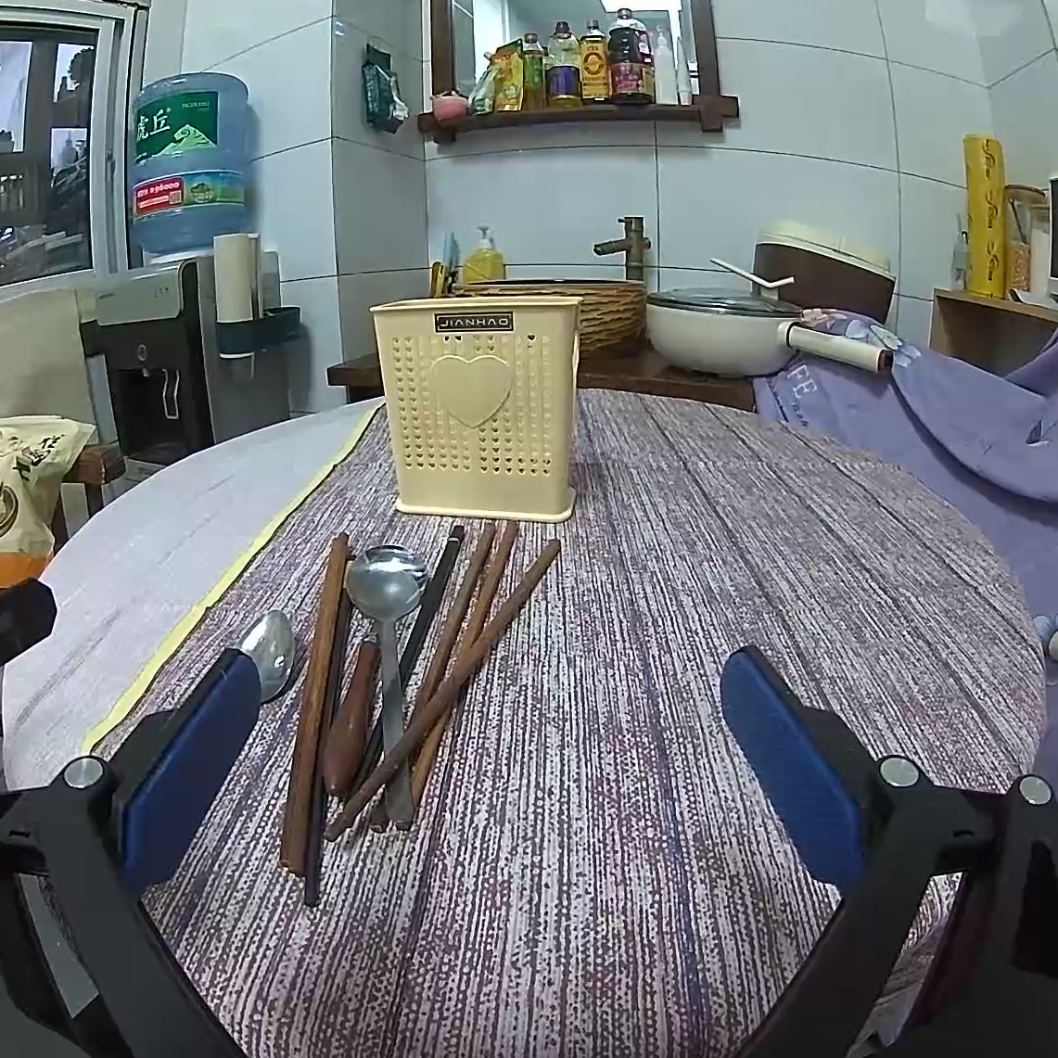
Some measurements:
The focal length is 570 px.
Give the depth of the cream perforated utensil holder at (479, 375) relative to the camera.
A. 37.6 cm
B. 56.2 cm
A. 37.6 cm
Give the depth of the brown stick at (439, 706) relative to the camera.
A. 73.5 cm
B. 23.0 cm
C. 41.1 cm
B. 23.0 cm
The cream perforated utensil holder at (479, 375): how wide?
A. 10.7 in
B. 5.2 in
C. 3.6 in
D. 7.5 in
B. 5.2 in
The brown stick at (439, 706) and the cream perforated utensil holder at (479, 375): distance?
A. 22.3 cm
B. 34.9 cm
A. 22.3 cm
